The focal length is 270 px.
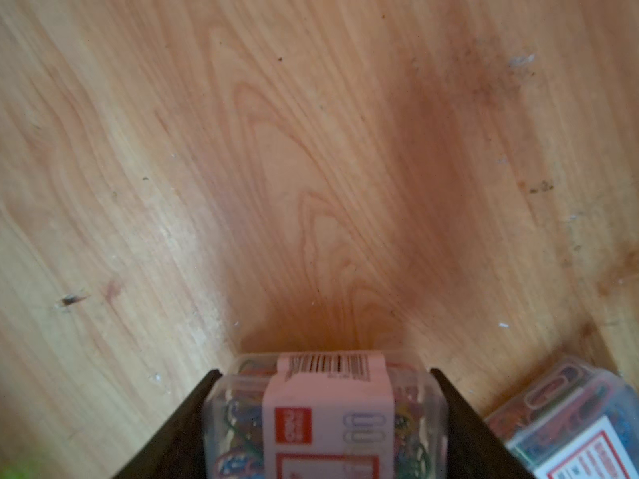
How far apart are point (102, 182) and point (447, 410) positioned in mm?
131

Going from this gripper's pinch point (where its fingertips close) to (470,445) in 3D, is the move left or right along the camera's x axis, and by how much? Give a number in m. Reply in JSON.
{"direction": "right", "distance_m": 0.035}

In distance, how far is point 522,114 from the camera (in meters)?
0.107

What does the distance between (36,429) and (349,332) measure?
0.128m

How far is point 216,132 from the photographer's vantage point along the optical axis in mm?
99

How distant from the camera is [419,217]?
0.362ft

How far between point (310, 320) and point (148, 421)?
0.076 m

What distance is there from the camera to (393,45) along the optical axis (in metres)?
0.099

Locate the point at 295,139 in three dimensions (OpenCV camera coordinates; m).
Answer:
(-0.009, -0.036, 0.101)

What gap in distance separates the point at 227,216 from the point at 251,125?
33 millimetres

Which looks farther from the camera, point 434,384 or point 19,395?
point 19,395

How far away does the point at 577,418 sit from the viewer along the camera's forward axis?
10.5 centimetres

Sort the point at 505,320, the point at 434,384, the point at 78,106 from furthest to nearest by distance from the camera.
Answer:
the point at 505,320
the point at 78,106
the point at 434,384

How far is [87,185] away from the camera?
0.098 metres

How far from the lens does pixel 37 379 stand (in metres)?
0.107

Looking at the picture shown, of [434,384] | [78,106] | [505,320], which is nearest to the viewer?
[434,384]

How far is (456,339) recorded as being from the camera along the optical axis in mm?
121

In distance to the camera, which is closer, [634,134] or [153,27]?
[153,27]

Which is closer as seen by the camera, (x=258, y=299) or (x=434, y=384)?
(x=434, y=384)

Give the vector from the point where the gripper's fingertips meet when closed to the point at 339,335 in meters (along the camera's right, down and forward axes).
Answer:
(0.006, -0.010, 0.019)

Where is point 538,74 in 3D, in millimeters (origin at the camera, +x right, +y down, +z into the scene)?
(90, -63, 105)

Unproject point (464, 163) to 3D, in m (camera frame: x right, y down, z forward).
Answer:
(0.060, -0.029, 0.108)

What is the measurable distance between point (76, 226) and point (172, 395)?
0.071 m

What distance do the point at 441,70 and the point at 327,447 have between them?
12.3cm

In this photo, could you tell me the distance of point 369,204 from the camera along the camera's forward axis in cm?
10.8

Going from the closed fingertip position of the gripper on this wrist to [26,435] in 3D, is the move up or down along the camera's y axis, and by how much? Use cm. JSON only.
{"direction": "down", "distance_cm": 2.4}

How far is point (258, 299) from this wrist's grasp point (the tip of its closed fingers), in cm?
3.9
